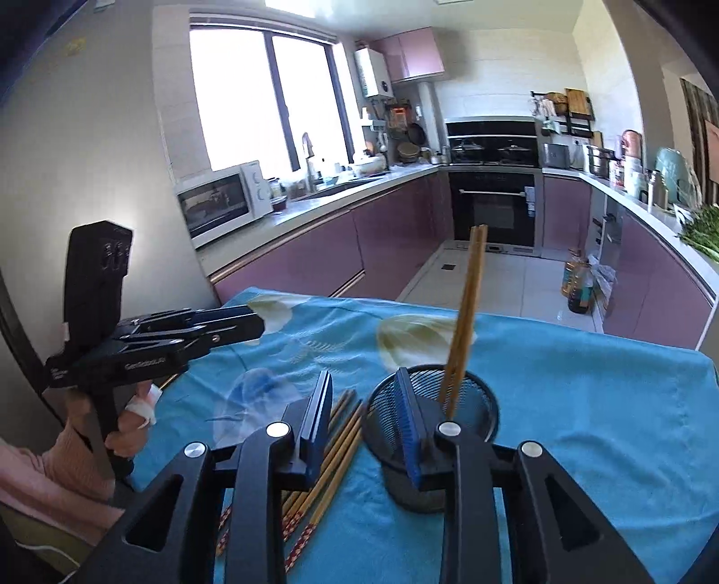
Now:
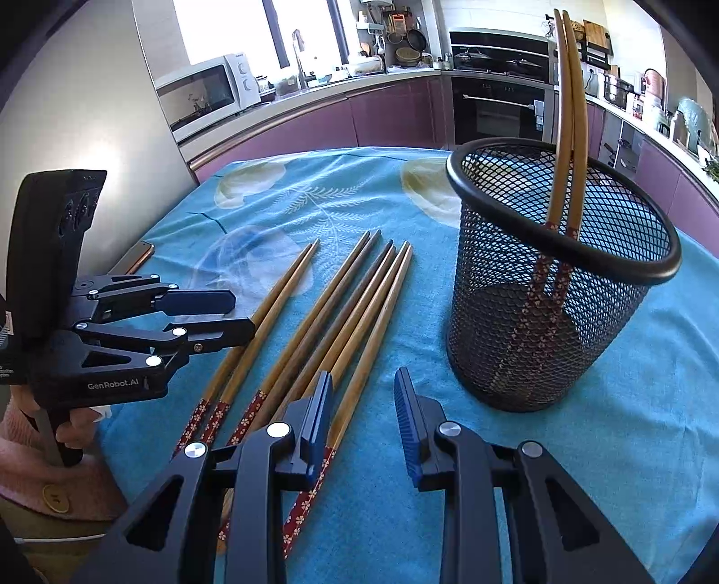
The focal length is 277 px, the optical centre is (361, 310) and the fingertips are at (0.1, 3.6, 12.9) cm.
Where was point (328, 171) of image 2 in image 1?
[324, 325]
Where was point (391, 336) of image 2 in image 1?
[352, 466]
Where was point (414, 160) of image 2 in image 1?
[389, 319]
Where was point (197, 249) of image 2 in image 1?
[224, 380]
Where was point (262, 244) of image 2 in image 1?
[274, 388]
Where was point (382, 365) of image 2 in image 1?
[346, 482]
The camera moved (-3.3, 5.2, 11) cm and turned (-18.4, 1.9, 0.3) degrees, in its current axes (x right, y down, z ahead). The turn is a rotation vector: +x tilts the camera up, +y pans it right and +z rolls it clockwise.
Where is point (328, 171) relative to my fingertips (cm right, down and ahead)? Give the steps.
Match in image 1: (324, 325)
Lens distortion: too large to triangulate
Depth ~ 29.2 cm
Right of the camera ~ -3.9 cm
Down from the camera ~ -16.2 cm
Offset = (right, down, depth) - fingertips = (-3.9, -16.2, 29.2) - (0.1, 3.6, 12.9) = (-4.0, -19.8, 16.3) cm
Between the fingers? no
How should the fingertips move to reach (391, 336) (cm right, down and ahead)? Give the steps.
Match in image 1: (352, 466)
Lens distortion: large, but it mostly cancels out here
With the camera's turn undone = (352, 466) rotated by (18.4, -1.9, -0.3) degrees = (345, 364)
Parallax in x = 345 - 391 = -46 px
Pixels from centre = 345 - 361 = -16 px
Depth = (focal length * move right - pixels from centre * move ahead) / parallax = (277 * (-3.3) - (-16) * 11) / (-46) = (-914.1 - (-176)) / (-46) = -738.1 / (-46) = 16.0 cm
Right of the camera = (x - centre x) * depth / focal length = (391 - 361) * 16.0 / 277 = 1.7 cm
Down from the camera = (y - centre y) * depth / focal length = (336 - 310) * 16.0 / 277 = 1.5 cm
Offset = (right, down, depth) - fingertips = (1.7, 1.5, 16.0) - (0.1, 3.6, 12.9) = (1.6, -2.1, 3.1) cm
Between the fingers? no
